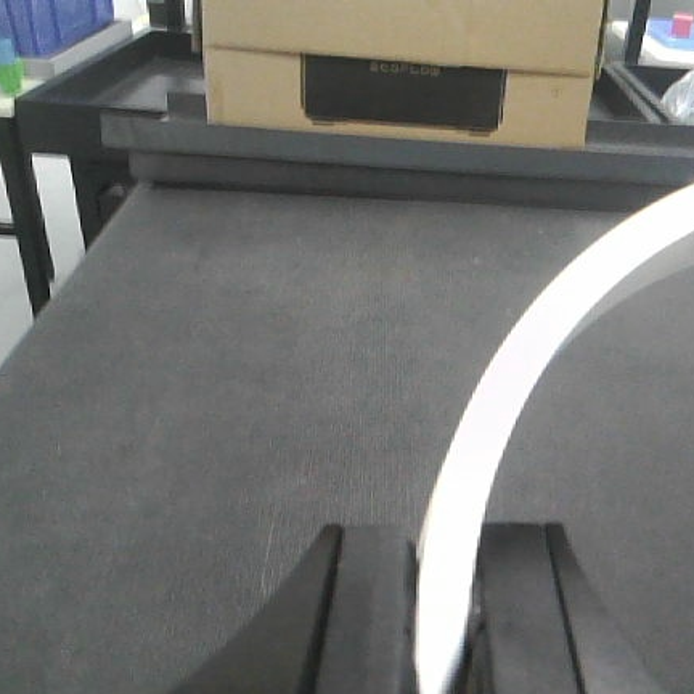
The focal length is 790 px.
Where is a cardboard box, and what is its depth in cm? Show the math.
Pixel: (469, 71)
Edges: (206, 73), (595, 73)
Span in pixels = 595 − 206 = 389 px
Physical span ≈ 45.0 cm
Distance from the camera = focal length × physical span ÷ span in pixels = 790 × 45.0 ÷ 389 = 91.4 cm
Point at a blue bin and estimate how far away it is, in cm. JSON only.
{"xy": [40, 28], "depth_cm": 140.8}
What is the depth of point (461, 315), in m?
0.753
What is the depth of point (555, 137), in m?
0.975
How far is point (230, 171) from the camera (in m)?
0.952
